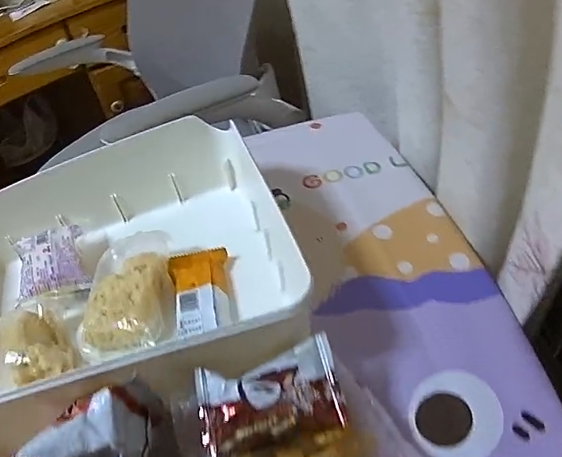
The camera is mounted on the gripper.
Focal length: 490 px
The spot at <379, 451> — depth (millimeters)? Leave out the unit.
246
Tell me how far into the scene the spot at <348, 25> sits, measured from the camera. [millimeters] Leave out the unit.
560
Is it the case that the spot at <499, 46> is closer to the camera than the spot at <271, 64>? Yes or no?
Yes.
